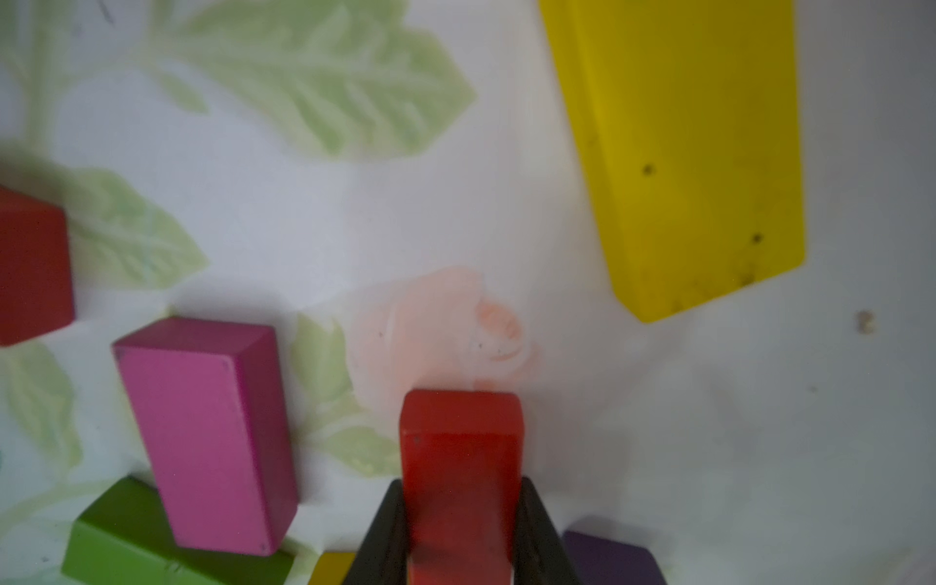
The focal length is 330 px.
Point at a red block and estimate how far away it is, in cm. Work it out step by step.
Pixel: (459, 429)
Opposite edges: (403, 487), (519, 487)
Apparent size = 519 - 403 = 116 px
Real size ≈ 2.9 cm
Distance = focal length × real size / apparent size = 330 × 2.9 / 116 = 8.2 cm
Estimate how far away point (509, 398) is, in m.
0.09
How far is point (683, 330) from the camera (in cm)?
8.0
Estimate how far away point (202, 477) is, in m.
0.09
